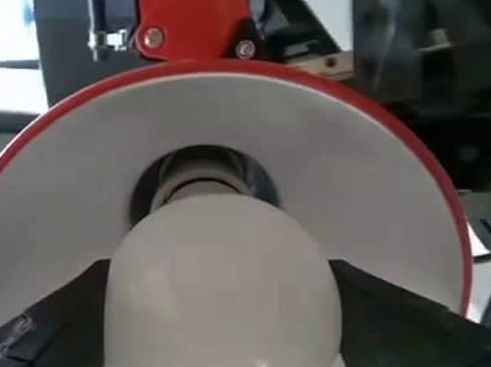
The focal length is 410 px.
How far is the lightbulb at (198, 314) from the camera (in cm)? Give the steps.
True size: about 5.2 cm
Endpoints: (106, 314), (339, 314)
Apparent size = 339 - 106 = 233 px
Distance = focal length * true size / apparent size = 410 * 5.2 / 233 = 9.2 cm
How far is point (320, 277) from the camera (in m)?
0.092
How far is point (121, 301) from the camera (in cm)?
9.0
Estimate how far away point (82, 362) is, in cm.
7.9
